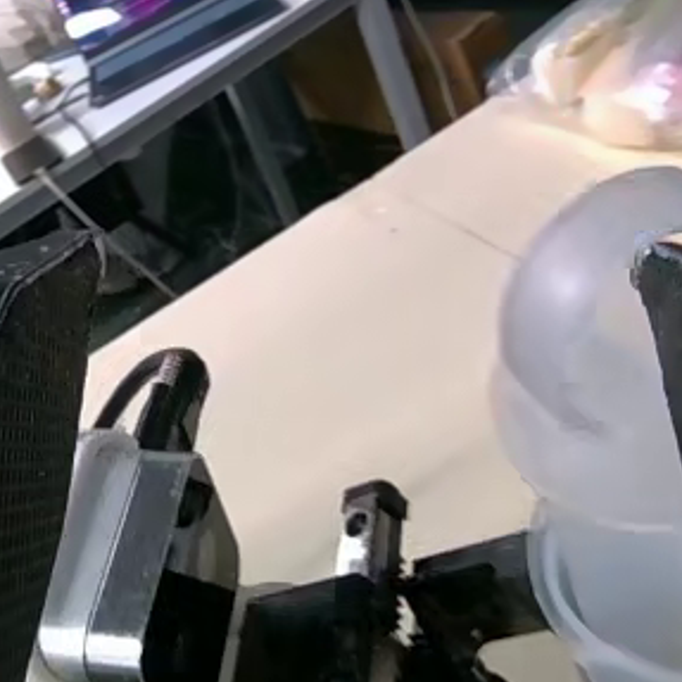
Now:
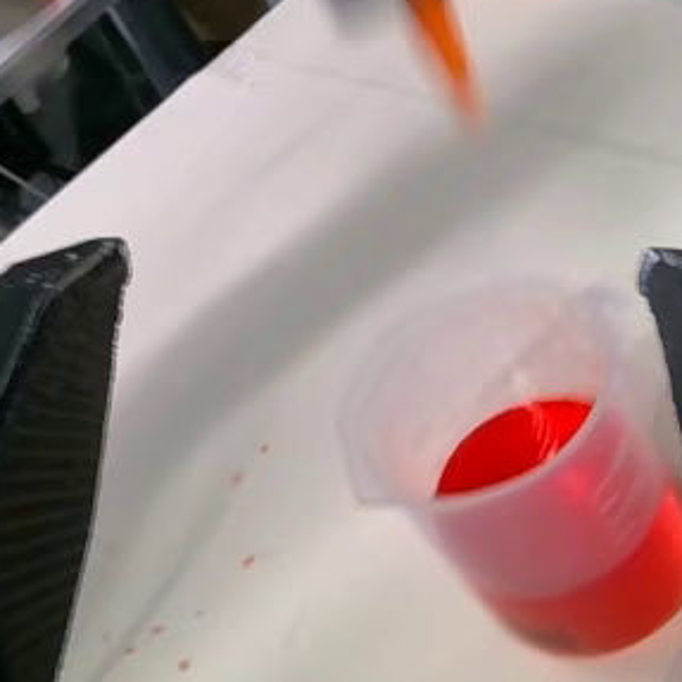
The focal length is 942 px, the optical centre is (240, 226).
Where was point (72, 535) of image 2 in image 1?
on the gripper
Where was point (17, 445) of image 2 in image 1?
on the gripper
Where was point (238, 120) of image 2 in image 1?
[376, 266]
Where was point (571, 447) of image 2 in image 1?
out of view
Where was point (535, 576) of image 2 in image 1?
out of view
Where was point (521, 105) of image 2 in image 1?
out of view
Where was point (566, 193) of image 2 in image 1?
out of view
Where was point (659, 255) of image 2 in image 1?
on the gripper
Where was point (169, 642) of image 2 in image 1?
out of view
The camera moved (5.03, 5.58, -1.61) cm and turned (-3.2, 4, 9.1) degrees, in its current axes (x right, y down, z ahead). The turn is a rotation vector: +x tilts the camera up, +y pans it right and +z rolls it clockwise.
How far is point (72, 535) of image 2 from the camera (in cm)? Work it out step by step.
Same point in image 1: it moves with the camera, so can't triangulate
Depth by eye ~ 7.8 cm
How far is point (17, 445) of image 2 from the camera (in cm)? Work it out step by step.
Same point in image 1: it moves with the camera, so can't triangulate
Depth by eye ~ 6.7 cm
